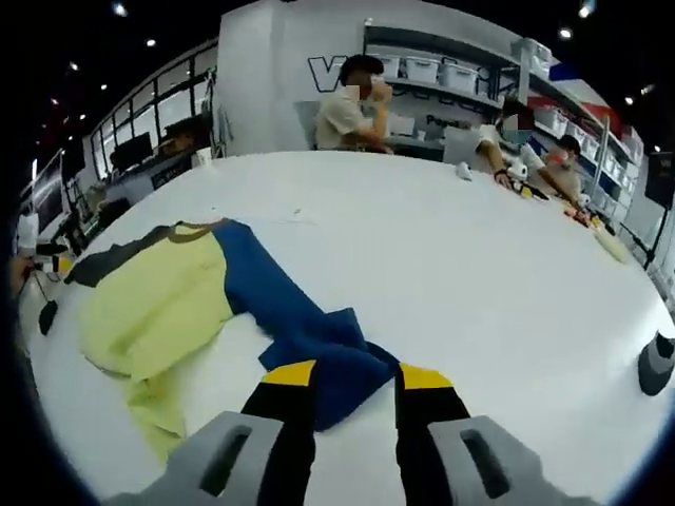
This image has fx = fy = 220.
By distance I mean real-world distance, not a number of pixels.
Prompt: Next, the distance between point (402, 376) and point (469, 138).
Response: 180.3 centimeters

Prompt: What's the z-distance of point (469, 138) from the camera?
Response: 130.4 centimeters

Prompt: For this image, determine the depth of point (269, 241).
Response: 31.8 centimeters

Prompt: Where along the depth axis is point (449, 214), counting from the camera?
Response: 41.1 centimeters

